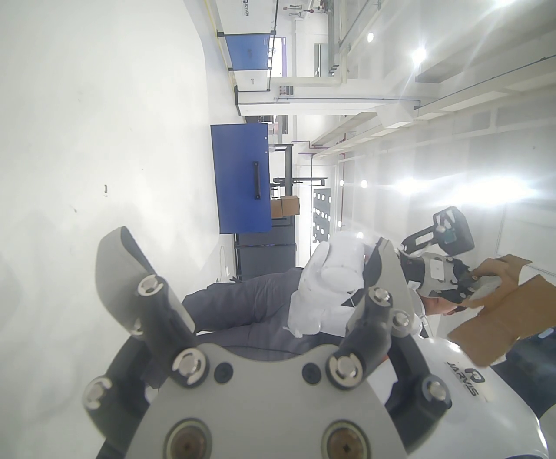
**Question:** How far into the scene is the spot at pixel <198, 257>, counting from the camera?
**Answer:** 49.1 cm

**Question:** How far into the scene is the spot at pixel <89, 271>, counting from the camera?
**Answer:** 17.3 cm

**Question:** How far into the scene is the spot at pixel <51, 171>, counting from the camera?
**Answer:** 14.0 cm

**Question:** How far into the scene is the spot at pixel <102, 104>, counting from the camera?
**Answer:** 19.2 cm

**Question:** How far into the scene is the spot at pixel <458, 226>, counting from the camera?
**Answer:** 27.2 cm

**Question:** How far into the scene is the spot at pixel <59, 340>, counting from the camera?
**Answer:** 13.9 cm

